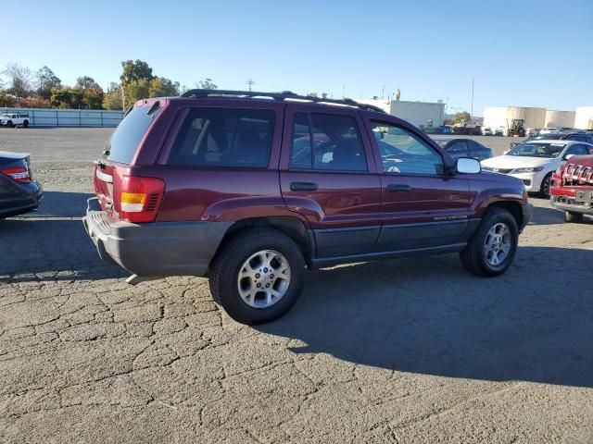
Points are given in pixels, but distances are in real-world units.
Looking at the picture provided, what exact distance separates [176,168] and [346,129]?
1.73m

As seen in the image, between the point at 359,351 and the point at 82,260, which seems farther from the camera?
the point at 82,260

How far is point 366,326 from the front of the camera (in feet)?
14.6

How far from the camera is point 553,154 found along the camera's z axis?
13844 mm

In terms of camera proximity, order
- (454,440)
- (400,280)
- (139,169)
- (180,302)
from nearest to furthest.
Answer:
(454,440) < (139,169) < (180,302) < (400,280)

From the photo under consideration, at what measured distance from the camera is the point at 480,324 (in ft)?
15.0

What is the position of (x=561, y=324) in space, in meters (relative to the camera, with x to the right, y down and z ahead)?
(2.41, 0.93, 4.62)

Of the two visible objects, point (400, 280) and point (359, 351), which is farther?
point (400, 280)

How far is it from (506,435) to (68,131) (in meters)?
50.7

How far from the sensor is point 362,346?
4.05m

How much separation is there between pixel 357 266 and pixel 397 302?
1.20 meters

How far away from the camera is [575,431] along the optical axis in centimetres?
302

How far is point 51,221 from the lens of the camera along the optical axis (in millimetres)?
8102

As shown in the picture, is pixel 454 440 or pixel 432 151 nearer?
pixel 454 440

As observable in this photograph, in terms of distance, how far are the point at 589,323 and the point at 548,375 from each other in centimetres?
132

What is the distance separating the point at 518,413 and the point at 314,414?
1283mm

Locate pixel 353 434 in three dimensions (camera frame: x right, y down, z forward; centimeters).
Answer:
(33, 121, 291)

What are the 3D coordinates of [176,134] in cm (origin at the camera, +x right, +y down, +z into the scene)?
(-94, -69, 400)

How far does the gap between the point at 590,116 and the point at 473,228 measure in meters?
82.0

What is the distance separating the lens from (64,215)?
28.4 ft

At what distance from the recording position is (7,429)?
2.82 metres

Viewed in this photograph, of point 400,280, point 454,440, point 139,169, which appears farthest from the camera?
point 400,280

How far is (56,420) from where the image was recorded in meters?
2.93
